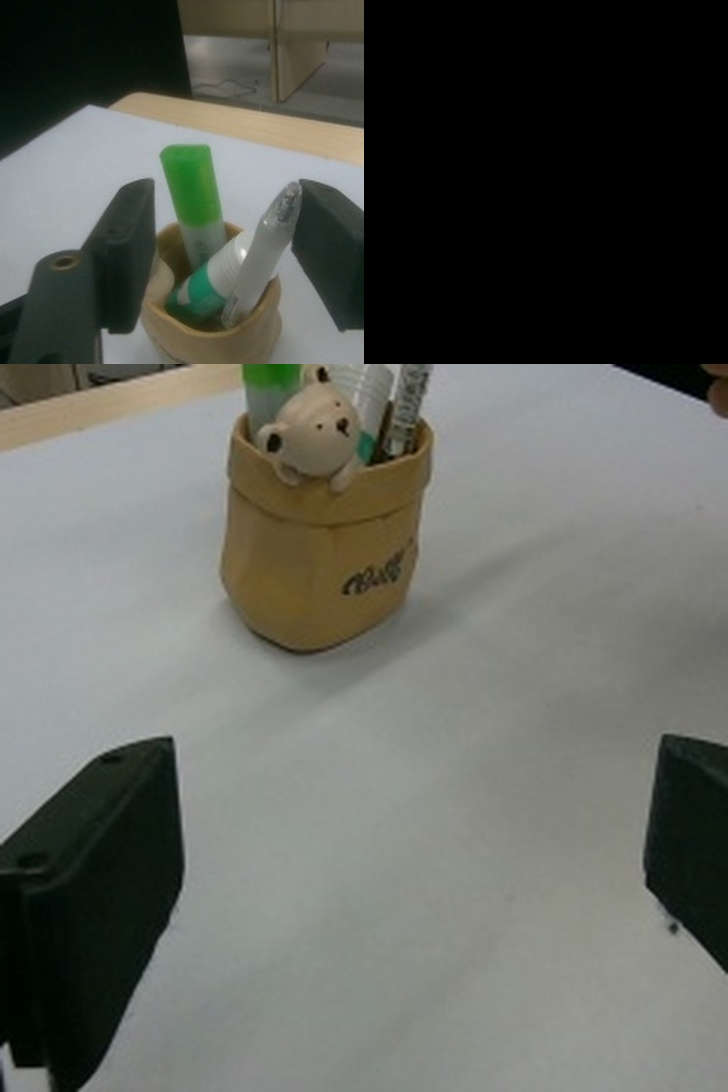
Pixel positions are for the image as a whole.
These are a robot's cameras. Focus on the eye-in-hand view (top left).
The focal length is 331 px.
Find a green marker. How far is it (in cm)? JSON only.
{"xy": [193, 190], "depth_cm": 16.0}
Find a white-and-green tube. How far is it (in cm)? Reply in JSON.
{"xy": [208, 284], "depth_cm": 16.0}
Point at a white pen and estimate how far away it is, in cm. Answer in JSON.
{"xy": [261, 258], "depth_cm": 10.4}
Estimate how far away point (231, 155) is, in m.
0.370
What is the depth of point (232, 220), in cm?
29.5
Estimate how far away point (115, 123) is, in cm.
48.5
